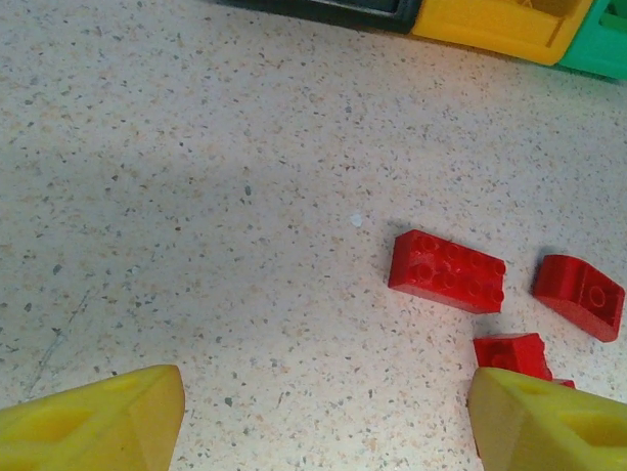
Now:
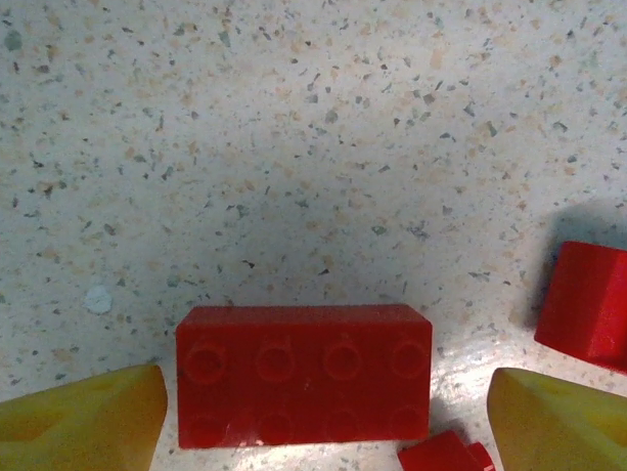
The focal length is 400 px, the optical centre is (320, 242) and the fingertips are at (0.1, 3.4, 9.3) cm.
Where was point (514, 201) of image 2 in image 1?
[523, 235]
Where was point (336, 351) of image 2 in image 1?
[474, 255]
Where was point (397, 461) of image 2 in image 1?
[472, 343]
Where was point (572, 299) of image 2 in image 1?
[551, 274]
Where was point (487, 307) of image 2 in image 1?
[513, 279]
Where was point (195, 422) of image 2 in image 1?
[417, 269]
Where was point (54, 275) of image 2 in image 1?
[340, 203]
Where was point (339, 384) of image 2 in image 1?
[474, 270]
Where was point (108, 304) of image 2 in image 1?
[360, 224]
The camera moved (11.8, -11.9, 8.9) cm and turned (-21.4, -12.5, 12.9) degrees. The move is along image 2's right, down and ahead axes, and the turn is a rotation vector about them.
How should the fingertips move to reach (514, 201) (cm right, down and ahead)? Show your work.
Same point in image 1: (523, 235)
Lens distortion: small
Without the rotation = (523, 235) rotated by (21.4, 12.5, -12.9) degrees = (654, -10)
Parallax in y = -10 − 201 = -211 px
Pixels from centre = -10 − 242 = -252 px
Depth = (focal length × move down − pixels from centre × move ahead) ÷ parallax = (400 × (-11.9) − (-252) × 8.9) ÷ (-211) = (-4760 − (-2242.8)) ÷ (-211) = -2517.2 ÷ (-211) = 11.9 cm
Right of the camera = (x − centre x) × depth ÷ focal length = (514 − 320) × 11.9 ÷ 400 = 5.8 cm
Down from the camera = (y − centre y) × depth ÷ focal length = (201 − 242) × 11.9 ÷ 400 = -1.2 cm
Offset = (right, down, depth) − fingertips = (5.8, -1.2, 11.9) − (0.1, 3.4, 9.3) = (5.7, -4.6, 2.6) cm
Between the fingers? no
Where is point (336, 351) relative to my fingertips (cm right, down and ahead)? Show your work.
Same point in image 1: (474, 255)
Lens distortion: small
Without the rotation = (474, 255) rotated by (21.4, 12.5, -12.9) degrees = (584, 37)
Parallax in y = 37 − 351 = -314 px
Pixels from centre = 37 − 242 = -205 px
Depth = (focal length × move down − pixels from centre × move ahead) ÷ parallax = (400 × (-11.9) − (-205) × 8.9) ÷ (-314) = (-4760 − (-1824.5)) ÷ (-314) = -2935.5 ÷ (-314) = 9.3 cm
Right of the camera = (x − centre x) × depth ÷ focal length = (336 − 320) × 9.3 ÷ 400 = 0.4 cm
Down from the camera = (y − centre y) × depth ÷ focal length = (351 − 242) × 9.3 ÷ 400 = 2.5 cm
Offset = (right, down, depth) − fingertips = (0.4, 2.5, 9.3) − (0.1, 3.4, 9.3) = (0.3, -0.9, 0.0) cm
Between the fingers? yes
